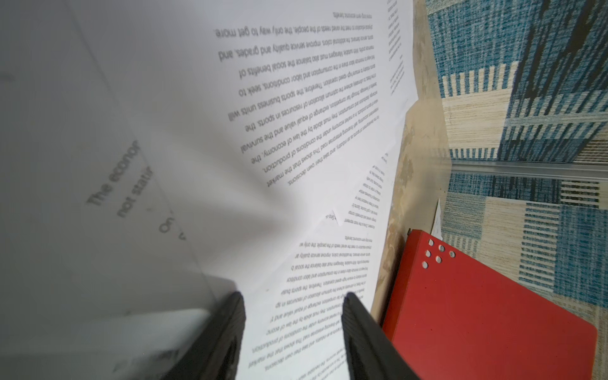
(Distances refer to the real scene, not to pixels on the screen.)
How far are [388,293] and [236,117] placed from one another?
26.8 centimetres

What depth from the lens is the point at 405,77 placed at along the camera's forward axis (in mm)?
210

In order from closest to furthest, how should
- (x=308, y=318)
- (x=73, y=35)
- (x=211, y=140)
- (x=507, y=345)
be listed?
(x=73, y=35) < (x=211, y=140) < (x=308, y=318) < (x=507, y=345)

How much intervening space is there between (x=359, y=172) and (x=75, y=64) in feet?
0.489

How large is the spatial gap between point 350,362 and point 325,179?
80 mm

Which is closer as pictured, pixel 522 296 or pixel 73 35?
pixel 73 35

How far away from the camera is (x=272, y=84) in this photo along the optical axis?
0.291 feet

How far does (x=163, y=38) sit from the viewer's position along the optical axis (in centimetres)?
6.0

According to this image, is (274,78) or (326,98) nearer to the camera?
(274,78)

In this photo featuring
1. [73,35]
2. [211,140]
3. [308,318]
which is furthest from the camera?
[308,318]

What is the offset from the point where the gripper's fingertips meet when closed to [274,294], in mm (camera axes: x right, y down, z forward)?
(-9, -1, 9)

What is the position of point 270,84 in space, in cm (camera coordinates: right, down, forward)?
(-1.0, -3.9, 8.8)

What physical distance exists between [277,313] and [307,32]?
129 millimetres

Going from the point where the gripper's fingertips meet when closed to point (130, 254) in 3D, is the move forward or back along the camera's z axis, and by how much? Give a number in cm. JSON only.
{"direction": "back", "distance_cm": 3.5}

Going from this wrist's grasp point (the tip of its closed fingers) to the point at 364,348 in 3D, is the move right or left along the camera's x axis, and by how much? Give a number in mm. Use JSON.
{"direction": "right", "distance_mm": 24}

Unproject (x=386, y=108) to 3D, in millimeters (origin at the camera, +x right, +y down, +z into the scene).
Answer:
(80, -61, 183)

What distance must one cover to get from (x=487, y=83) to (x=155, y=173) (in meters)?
0.571

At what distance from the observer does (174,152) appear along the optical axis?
2.57 inches

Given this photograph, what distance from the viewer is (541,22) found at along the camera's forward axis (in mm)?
295

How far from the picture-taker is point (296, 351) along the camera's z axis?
0.123 meters

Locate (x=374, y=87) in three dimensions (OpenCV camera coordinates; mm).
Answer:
(61, -69, 160)

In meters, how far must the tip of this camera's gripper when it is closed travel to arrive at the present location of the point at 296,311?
0.030

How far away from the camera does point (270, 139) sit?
0.299 feet

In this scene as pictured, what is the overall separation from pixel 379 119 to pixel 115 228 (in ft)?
0.583

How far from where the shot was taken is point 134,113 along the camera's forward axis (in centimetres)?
5.7

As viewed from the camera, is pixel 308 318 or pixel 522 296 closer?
pixel 308 318

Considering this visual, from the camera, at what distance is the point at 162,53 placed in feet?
0.199
